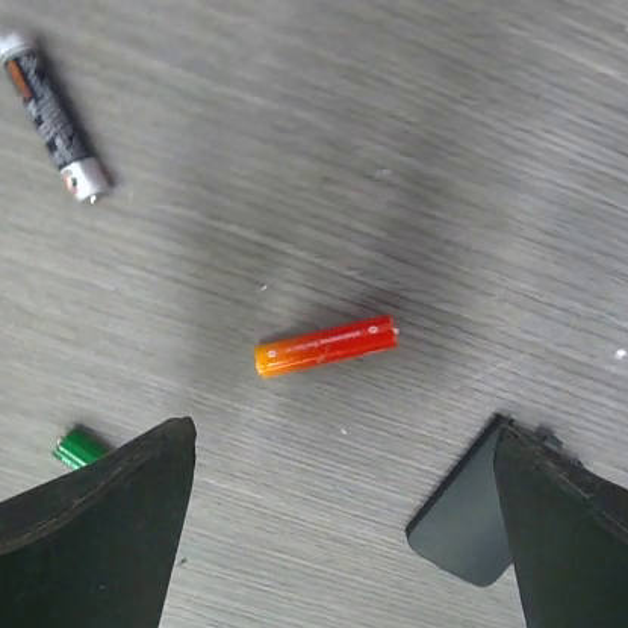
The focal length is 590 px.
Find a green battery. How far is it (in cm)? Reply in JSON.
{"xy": [76, 450], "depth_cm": 18.7}
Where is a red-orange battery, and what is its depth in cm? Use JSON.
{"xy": [366, 336], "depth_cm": 17.6}
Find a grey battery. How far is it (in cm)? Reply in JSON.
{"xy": [83, 174], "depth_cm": 15.7}
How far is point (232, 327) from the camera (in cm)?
18.1
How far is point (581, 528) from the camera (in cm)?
9.3
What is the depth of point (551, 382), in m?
0.188
